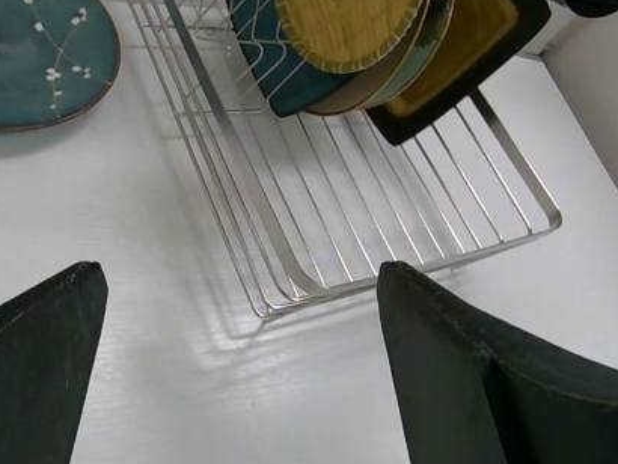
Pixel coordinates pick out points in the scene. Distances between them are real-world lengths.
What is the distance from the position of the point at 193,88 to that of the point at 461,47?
0.843ft

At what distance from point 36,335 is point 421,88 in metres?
0.538

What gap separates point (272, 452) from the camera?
1.379 ft

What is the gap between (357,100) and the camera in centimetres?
52.8

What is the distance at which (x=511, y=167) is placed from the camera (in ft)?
2.515

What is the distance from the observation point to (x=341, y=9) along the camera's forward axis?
1.588 ft

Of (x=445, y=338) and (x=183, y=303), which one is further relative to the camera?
(x=183, y=303)

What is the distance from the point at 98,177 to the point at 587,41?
2.787 feet

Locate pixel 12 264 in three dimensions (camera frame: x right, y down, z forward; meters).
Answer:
(-0.203, 0.022, 0.390)

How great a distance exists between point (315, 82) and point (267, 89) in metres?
0.056

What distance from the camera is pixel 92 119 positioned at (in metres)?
0.481

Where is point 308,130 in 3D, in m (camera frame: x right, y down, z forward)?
(-0.002, -0.106, 0.610)

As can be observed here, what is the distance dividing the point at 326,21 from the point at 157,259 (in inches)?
9.58

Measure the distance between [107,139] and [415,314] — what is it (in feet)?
1.366

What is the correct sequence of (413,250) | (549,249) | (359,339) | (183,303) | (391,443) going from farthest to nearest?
(549,249) > (413,250) > (359,339) > (391,443) > (183,303)

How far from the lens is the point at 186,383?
1.355 feet

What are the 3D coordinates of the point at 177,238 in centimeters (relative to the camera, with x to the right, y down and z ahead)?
(-10.6, 0.5, 46.7)

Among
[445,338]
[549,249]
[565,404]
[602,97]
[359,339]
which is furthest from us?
[602,97]

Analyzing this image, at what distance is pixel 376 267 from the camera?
22.06 inches

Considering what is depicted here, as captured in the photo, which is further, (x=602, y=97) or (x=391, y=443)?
(x=602, y=97)

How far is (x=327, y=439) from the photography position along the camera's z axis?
44.8 centimetres

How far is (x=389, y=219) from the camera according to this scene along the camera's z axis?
23.75 inches

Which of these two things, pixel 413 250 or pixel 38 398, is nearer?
pixel 38 398
